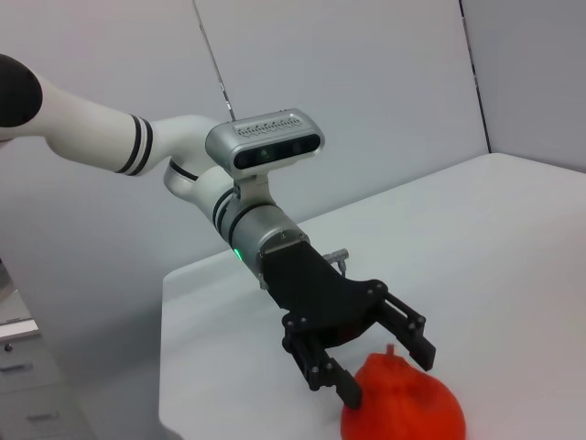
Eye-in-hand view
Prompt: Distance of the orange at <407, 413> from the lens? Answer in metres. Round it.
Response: 0.38 metres

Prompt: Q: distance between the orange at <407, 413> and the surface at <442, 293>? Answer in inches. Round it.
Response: 8 inches

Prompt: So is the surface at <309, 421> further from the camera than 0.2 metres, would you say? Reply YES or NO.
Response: YES

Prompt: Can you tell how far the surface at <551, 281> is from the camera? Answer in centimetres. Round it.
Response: 53 centimetres

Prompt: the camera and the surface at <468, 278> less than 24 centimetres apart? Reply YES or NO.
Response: NO

